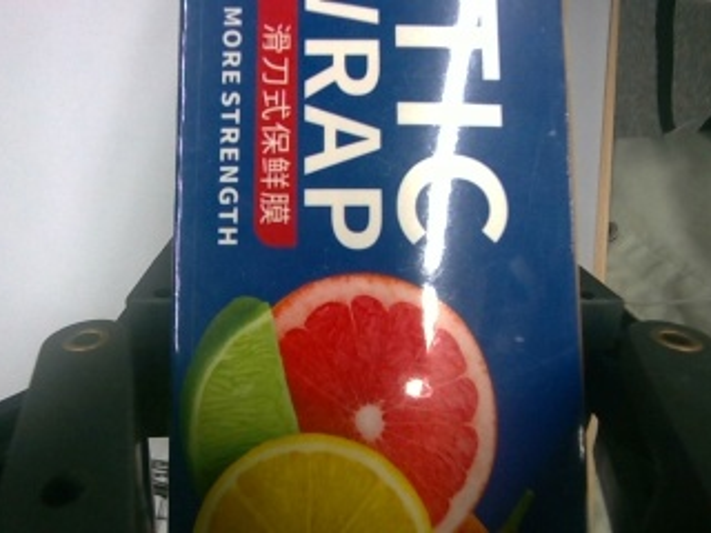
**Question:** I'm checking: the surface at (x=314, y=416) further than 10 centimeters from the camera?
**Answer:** no

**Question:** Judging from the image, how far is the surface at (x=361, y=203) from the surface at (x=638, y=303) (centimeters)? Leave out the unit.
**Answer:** 29.5

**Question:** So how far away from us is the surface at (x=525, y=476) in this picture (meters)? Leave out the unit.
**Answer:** 0.066

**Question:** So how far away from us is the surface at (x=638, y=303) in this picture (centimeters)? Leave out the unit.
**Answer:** 30.6

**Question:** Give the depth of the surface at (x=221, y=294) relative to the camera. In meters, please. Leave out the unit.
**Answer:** 0.064

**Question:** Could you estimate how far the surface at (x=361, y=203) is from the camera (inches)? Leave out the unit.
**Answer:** 2.7

